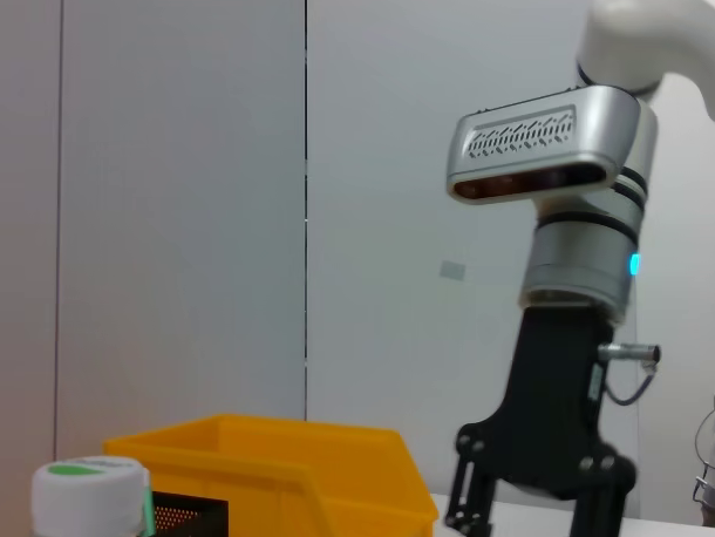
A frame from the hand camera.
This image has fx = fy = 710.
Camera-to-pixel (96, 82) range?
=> About 617 mm.
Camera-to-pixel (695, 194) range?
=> About 2128 mm.
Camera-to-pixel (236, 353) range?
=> About 783 mm.
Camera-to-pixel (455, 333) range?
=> About 858 mm.
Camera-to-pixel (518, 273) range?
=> About 835 mm.
